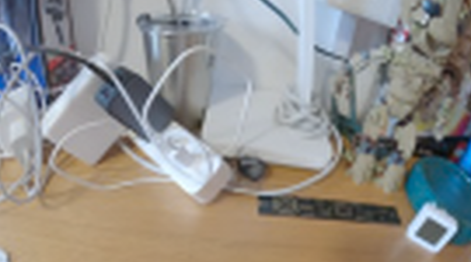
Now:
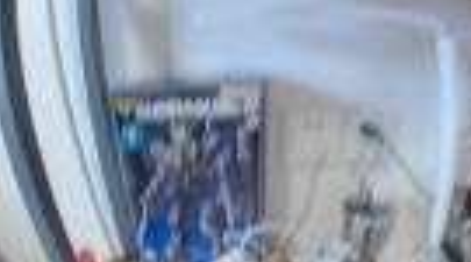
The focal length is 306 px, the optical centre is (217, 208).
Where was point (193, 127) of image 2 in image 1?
out of view
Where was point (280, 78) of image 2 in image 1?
out of view
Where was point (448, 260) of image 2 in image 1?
[335, 126]
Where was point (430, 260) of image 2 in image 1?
[297, 116]
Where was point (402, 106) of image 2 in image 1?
out of view
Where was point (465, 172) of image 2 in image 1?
out of view
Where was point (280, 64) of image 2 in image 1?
out of view
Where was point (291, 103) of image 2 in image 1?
out of view
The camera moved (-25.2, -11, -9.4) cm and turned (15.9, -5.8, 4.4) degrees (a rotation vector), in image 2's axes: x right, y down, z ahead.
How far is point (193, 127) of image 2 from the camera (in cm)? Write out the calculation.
Match in image 1: out of view, so can't triangulate
Estimated depth ≈ 36.2 cm
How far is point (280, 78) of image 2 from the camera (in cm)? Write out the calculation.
Match in image 1: out of view, so can't triangulate
Estimated depth ≈ 39.4 cm
